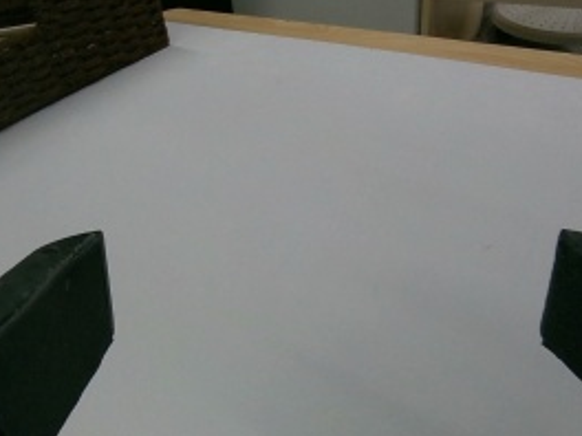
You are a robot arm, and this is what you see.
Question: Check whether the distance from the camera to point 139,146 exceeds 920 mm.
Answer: no

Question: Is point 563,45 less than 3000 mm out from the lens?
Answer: yes

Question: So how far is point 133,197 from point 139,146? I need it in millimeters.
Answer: ~69 mm

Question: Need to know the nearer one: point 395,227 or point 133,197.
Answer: point 395,227

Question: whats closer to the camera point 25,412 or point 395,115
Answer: point 25,412

